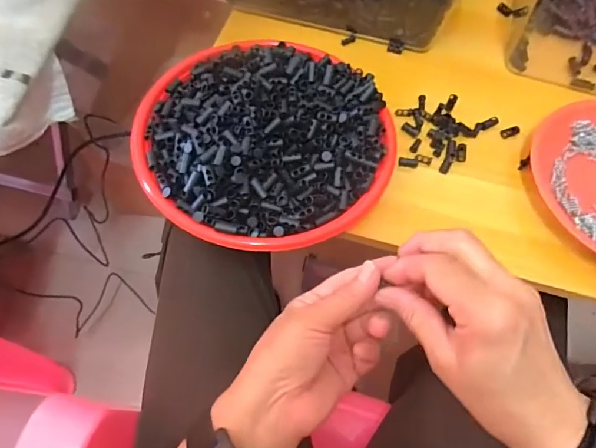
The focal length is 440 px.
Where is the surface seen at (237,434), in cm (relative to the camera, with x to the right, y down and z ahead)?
(-3.5, 12.2, 25.6)

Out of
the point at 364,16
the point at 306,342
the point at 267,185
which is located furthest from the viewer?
the point at 364,16

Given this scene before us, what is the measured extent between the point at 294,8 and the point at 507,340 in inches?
17.21

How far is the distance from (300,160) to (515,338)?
0.237m

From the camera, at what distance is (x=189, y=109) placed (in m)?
0.405

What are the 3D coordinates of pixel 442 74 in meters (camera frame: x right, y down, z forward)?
(0.161, -0.167, 0.493)

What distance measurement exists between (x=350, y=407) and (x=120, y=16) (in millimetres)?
803

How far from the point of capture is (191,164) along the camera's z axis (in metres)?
0.380

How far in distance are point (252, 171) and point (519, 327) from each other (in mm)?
240

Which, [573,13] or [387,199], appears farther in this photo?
[573,13]

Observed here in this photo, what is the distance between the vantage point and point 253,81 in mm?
409

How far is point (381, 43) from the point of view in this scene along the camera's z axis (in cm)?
51.3

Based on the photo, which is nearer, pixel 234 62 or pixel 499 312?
pixel 499 312

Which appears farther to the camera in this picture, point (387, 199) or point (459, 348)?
point (387, 199)

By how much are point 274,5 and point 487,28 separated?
263mm

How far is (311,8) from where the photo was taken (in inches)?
19.93

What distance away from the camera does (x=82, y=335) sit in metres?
0.829

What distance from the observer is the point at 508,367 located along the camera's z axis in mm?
233

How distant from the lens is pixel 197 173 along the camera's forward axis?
14.53 inches

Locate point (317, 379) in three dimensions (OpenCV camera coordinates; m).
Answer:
(0.012, 0.098, 0.280)

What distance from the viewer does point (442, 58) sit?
19.92 inches

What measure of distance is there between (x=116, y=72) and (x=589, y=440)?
94.1 centimetres

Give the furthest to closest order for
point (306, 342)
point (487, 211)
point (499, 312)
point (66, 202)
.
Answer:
point (66, 202)
point (487, 211)
point (306, 342)
point (499, 312)
